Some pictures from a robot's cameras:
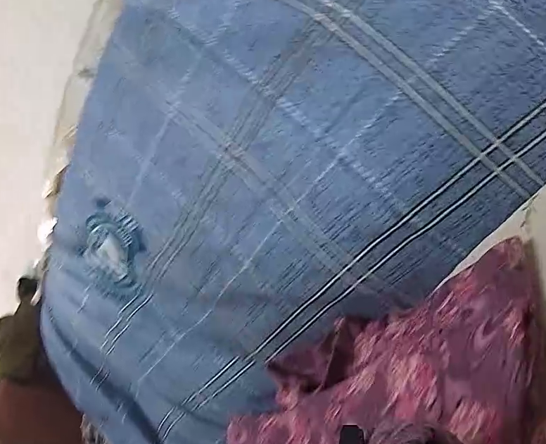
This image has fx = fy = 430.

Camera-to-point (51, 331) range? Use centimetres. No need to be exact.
74 cm

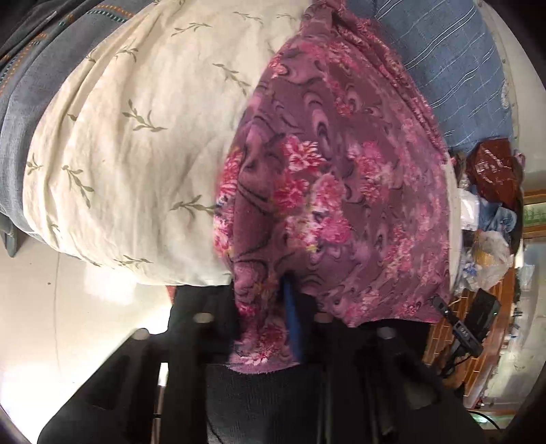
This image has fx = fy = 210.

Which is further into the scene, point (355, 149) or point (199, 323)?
point (355, 149)

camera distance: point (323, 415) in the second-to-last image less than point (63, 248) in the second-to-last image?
yes

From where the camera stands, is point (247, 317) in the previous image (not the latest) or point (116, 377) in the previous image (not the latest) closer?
point (247, 317) in the previous image (not the latest)

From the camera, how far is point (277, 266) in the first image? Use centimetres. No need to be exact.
40 cm

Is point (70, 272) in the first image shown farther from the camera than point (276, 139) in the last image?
yes

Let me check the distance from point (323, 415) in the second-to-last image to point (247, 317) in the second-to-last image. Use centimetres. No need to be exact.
15 cm

